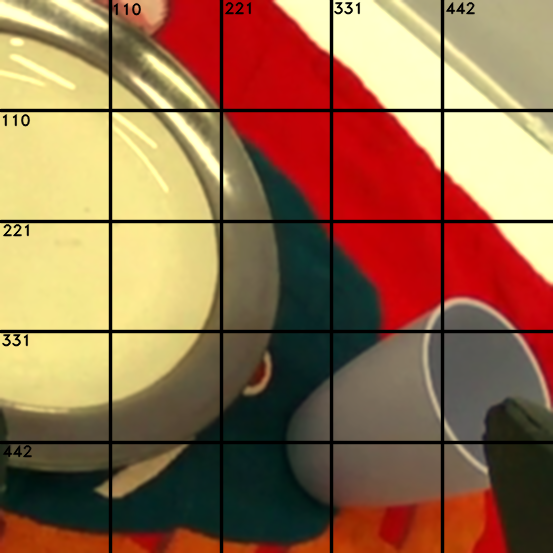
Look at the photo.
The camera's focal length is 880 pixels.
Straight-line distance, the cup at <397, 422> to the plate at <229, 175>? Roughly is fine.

15 cm

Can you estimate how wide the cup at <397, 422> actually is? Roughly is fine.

7 cm

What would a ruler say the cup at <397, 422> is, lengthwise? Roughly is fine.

12 cm

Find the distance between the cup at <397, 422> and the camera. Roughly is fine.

35 cm

